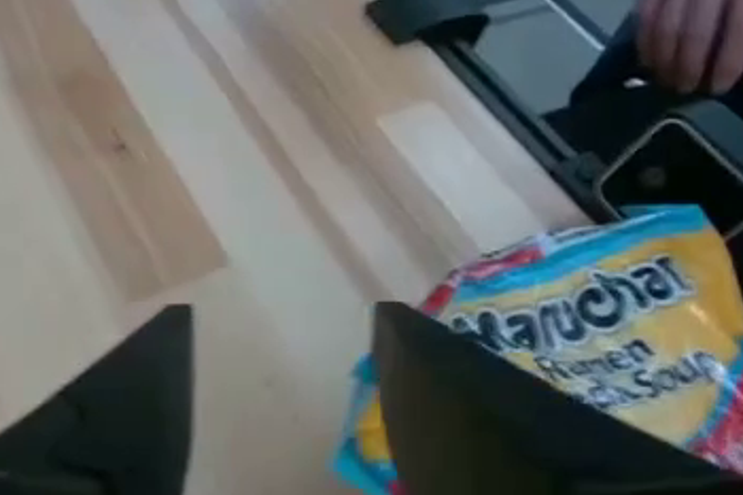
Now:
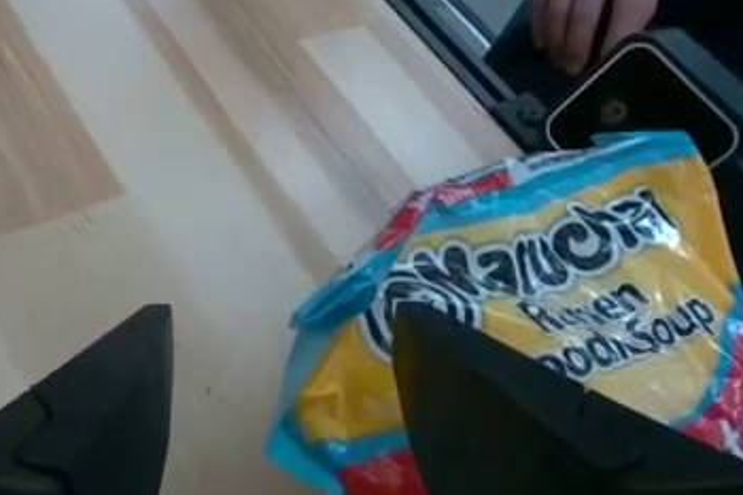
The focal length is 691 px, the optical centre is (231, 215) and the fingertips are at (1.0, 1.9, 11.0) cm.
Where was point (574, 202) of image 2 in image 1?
[595, 270]
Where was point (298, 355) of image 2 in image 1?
[361, 393]
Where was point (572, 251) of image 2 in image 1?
[590, 312]
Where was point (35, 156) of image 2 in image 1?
[162, 236]
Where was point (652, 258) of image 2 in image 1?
[663, 316]
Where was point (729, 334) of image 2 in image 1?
[728, 381]
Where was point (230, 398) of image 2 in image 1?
[310, 426]
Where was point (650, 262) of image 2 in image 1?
[660, 320]
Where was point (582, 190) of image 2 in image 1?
[604, 259]
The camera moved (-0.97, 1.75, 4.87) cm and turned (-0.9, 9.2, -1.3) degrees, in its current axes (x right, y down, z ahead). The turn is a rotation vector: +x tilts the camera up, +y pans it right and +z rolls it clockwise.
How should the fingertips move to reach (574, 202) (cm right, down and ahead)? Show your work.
Same point in image 1: (595, 270)
Lens distortion: small
With the camera's turn undone = (595, 270) rotated by (0.9, -9.2, 1.3) degrees = (462, 262)
Disparity in x = 462 - 574 = -112 px
Pixels from centre = 462 - 231 = 231 px
Depth = (focal length * move right - pixels from centre * move ahead) / disparity = (691 * (-0.97) - 231 * 4.87) / (-112) = (-670.27 - 1124.97) / (-112) = -1795.24 / (-112) = 16.0 cm
Right of the camera = (x - centre x) * depth / focal length = (574 - 231) * 16.0 / 691 = 7.9 cm
Down from the camera = (y - centre y) * depth / focal length = (202 - 215) * 16.0 / 691 = -0.3 cm
From the fingertips = (right, down, depth) - fingertips = (7.9, -0.3, 16.0) - (1.0, 1.9, 11.0) = (6.9, -2.2, 5.0) cm
Would closing now pinch that exact spot? no
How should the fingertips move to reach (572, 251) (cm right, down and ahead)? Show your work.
Same point in image 1: (590, 312)
Lens distortion: small
With the camera's turn undone = (590, 312) rotated by (0.9, -9.2, 1.3) degrees = (456, 301)
Disparity in x = 456 - 572 = -116 px
Pixels from centre = 456 - 231 = 225 px
Depth = (focal length * move right - pixels from centre * move ahead) / disparity = (691 * (-0.97) - 225 * 4.87) / (-116) = (-670.27 - 1095.75) / (-116) = -1766.02 / (-116) = 15.2 cm
Right of the camera = (x - centre x) * depth / focal length = (572 - 231) * 15.2 / 691 = 7.5 cm
Down from the camera = (y - centre y) * depth / focal length = (251 - 215) * 15.2 / 691 = 0.8 cm
From the fingertips = (right, down, depth) - fingertips = (7.5, 0.8, 15.2) - (1.0, 1.9, 11.0) = (6.5, -1.1, 4.2) cm
Would closing now pinch that exact spot? no
